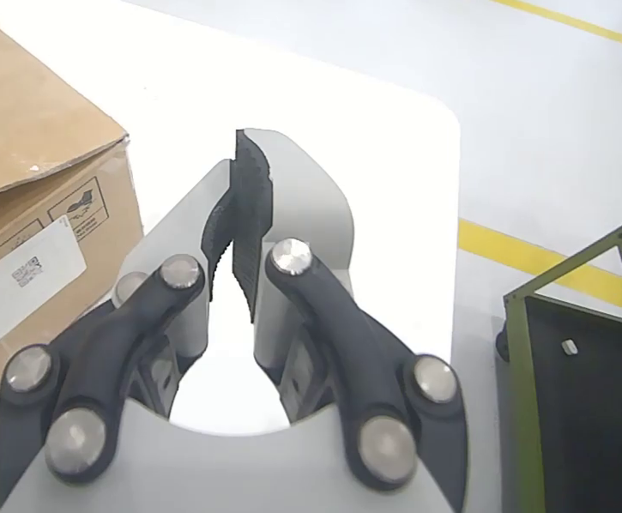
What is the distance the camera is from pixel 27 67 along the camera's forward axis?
21.9 cm

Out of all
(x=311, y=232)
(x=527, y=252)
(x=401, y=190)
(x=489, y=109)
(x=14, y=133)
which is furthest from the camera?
(x=489, y=109)

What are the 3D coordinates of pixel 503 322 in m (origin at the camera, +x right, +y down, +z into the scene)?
(0.464, 0.163, 1.154)

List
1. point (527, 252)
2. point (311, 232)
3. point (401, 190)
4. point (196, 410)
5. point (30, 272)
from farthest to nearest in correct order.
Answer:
1. point (527, 252)
2. point (401, 190)
3. point (196, 410)
4. point (30, 272)
5. point (311, 232)

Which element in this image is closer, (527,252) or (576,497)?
(576,497)

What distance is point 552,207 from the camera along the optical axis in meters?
1.370

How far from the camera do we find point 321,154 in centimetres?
45.7

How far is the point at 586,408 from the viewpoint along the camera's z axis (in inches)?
38.29

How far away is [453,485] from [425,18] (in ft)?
6.580

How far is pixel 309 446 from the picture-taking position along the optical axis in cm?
6.8

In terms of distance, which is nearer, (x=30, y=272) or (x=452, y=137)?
(x=30, y=272)

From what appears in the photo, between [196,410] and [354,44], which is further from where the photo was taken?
[354,44]

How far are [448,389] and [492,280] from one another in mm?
1209

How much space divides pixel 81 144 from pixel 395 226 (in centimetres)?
31.6

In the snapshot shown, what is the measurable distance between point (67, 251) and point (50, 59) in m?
0.345

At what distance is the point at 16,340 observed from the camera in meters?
0.256

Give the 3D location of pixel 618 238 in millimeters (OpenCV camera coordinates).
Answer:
(524, -29, 785)

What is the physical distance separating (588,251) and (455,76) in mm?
986

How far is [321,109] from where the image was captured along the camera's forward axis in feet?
1.597

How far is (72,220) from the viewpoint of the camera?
0.222 metres

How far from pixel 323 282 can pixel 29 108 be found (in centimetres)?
21.7

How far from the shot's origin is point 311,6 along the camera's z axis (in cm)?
158.4

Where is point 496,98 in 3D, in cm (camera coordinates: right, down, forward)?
(68.3, -57.6, 156.0)
